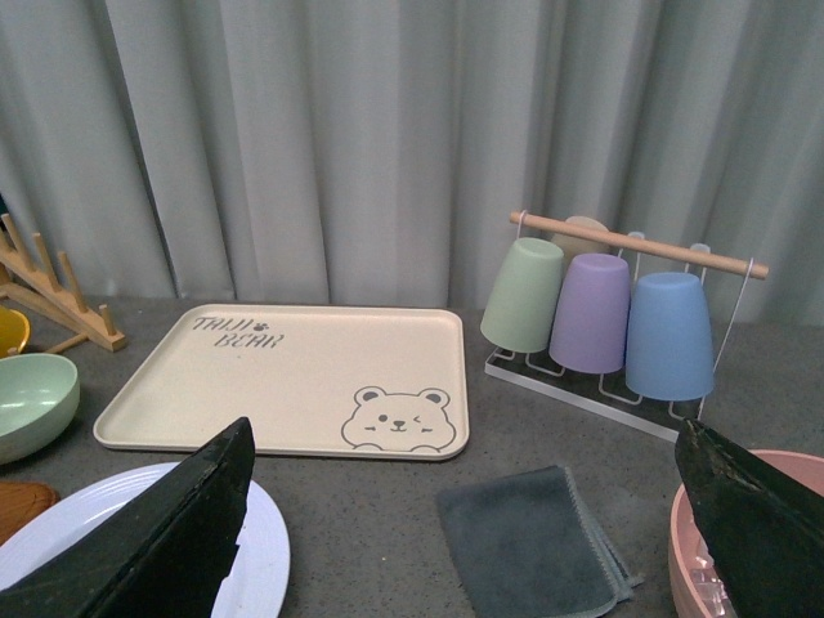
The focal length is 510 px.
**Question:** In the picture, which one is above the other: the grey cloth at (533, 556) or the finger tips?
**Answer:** the finger tips

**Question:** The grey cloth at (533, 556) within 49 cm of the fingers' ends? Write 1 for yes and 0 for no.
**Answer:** 1

